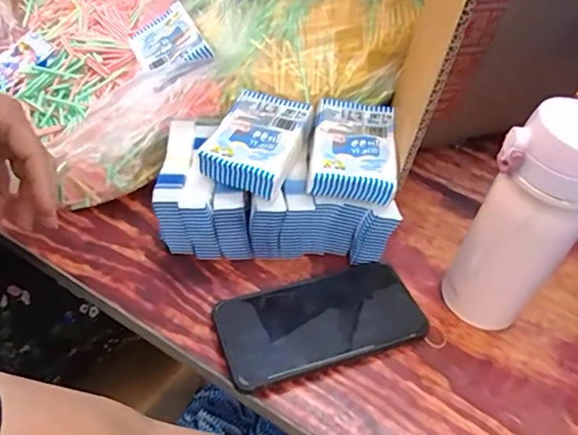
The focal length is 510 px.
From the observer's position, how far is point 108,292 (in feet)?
1.37

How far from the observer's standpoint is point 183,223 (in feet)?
1.37

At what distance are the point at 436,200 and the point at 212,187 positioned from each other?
24.7 centimetres

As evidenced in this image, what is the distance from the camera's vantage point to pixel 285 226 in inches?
16.94

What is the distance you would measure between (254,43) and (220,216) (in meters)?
0.19

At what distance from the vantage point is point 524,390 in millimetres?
398

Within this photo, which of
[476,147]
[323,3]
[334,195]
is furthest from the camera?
[476,147]

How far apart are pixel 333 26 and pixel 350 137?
12.2 centimetres

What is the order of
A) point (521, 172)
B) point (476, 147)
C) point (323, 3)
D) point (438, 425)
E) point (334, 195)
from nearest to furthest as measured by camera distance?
point (521, 172)
point (438, 425)
point (334, 195)
point (323, 3)
point (476, 147)

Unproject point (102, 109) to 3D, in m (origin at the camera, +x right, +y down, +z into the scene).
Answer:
(-0.155, -0.089, 0.414)

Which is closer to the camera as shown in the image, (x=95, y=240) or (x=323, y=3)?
(x=95, y=240)

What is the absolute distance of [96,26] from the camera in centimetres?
61.1

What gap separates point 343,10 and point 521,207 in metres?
0.27

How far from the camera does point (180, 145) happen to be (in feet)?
1.48

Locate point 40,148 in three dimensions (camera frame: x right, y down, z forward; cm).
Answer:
(-18.3, -5.1, 36.6)

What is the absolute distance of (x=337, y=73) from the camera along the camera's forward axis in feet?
1.57

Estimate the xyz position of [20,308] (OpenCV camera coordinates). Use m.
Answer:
(-0.261, 0.088, 0.486)

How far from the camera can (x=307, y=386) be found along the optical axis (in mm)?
382

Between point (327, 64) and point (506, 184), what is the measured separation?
0.670 ft

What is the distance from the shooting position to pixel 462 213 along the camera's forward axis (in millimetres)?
524

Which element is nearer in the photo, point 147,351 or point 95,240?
point 95,240

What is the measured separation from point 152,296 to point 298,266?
12.9 centimetres

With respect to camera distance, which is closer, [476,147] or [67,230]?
[67,230]
